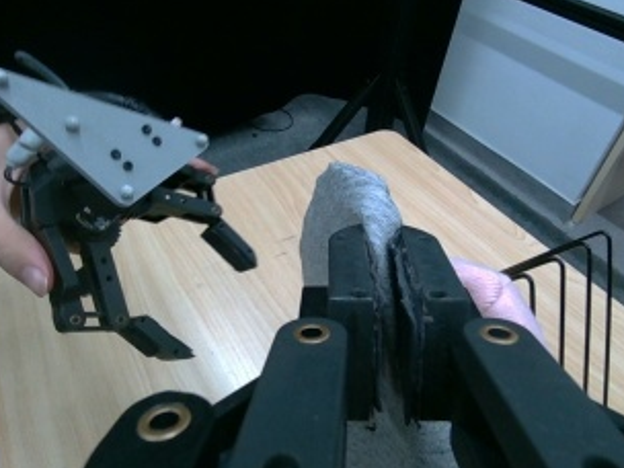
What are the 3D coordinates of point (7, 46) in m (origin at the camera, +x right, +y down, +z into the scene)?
(-0.731, -0.453, 1.119)

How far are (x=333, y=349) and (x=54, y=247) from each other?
214mm

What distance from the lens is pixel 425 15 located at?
56.08 inches

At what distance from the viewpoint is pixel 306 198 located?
0.60 m

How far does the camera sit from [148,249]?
20.63 inches

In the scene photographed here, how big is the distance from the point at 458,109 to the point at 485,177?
0.31 m

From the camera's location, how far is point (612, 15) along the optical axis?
2.990 ft

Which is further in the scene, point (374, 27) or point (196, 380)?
point (374, 27)

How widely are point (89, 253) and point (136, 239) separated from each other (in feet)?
0.99

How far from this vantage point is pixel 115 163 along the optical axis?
0.20 meters

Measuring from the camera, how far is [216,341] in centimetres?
44.0

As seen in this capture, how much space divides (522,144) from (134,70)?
130.5cm

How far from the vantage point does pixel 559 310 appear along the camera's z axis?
482 millimetres

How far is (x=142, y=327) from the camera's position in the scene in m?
0.26

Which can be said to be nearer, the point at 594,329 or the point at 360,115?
the point at 594,329

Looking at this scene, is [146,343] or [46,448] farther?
[46,448]

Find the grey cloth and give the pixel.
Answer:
(349, 208)

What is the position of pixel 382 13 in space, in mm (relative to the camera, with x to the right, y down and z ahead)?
(259, -799, 1594)
